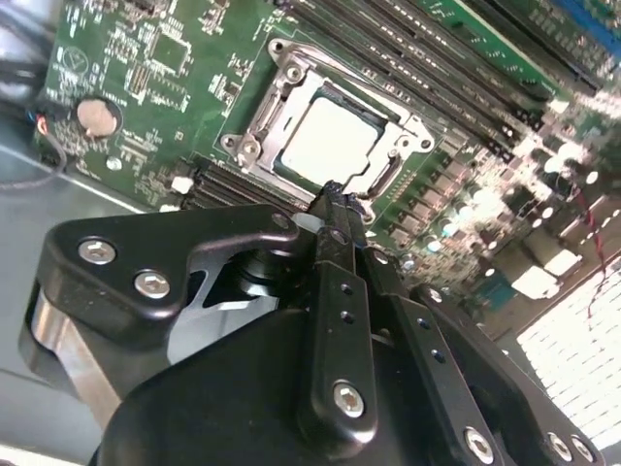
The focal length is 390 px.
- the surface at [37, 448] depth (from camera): 4.5 in
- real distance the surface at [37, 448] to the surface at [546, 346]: 9.7 in
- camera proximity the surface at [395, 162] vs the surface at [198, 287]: The surface at [198, 287]
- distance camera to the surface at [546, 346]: 8.8 in
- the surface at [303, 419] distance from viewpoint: 2.4 in
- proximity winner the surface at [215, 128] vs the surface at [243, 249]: The surface at [243, 249]
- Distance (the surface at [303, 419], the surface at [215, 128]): 7.1 in
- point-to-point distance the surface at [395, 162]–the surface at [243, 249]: 5.6 in
